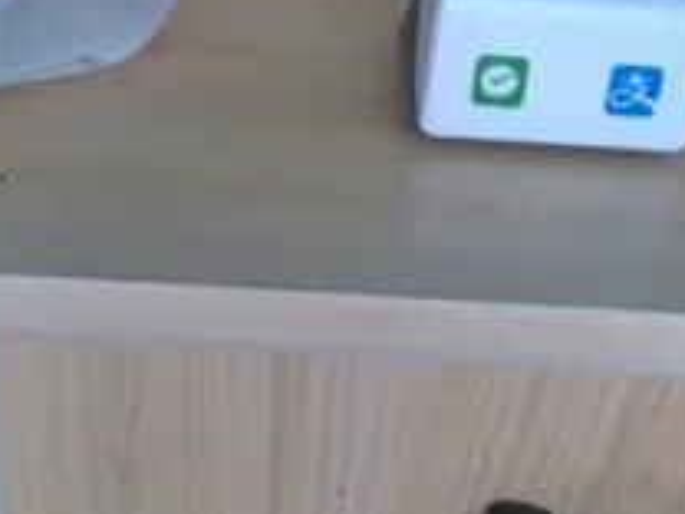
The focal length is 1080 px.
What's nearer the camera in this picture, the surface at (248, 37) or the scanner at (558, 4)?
That's the scanner at (558, 4).
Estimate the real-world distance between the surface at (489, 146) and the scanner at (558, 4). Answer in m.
~0.053 m
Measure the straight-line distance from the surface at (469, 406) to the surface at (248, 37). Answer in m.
They're about 0.205 m apart.
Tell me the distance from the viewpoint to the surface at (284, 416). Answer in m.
The camera is 0.330 m from the surface at (284, 416).
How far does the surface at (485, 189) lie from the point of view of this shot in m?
Maybe 0.363 m.
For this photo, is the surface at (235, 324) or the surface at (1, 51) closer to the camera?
the surface at (235, 324)
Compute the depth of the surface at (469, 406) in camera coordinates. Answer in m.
Maybe 0.329 m.
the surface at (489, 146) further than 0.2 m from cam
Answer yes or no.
Yes.
